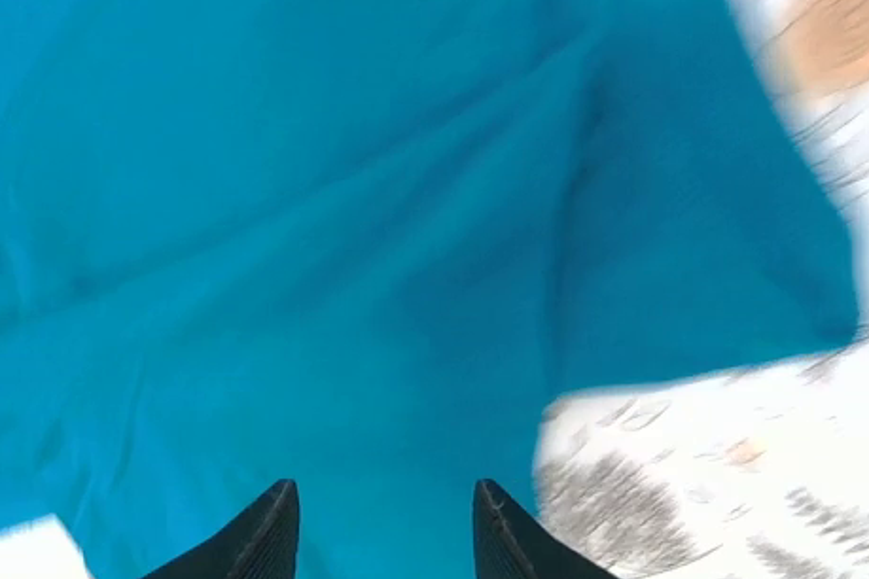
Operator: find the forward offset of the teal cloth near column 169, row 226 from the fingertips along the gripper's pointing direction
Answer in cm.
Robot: Approximately 10.5 centimeters
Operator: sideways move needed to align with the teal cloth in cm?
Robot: 6.7 centimeters left
